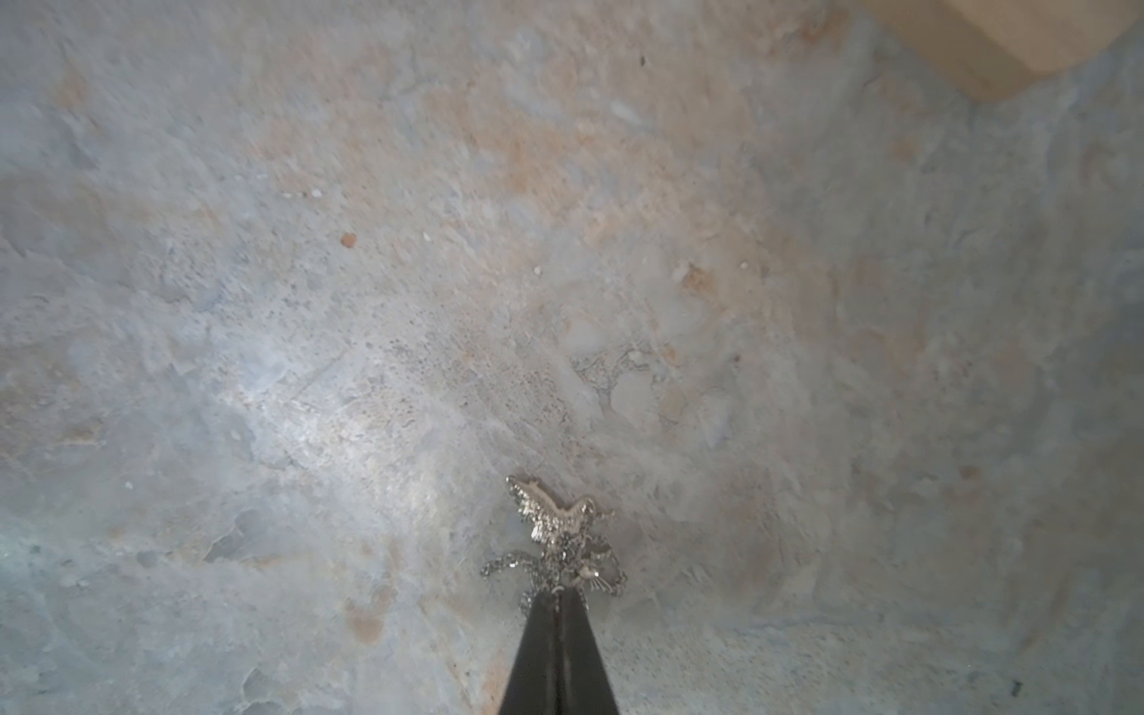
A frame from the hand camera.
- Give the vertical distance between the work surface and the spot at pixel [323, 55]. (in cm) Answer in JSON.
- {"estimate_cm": 0.0}
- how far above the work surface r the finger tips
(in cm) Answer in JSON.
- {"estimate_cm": 1.8}
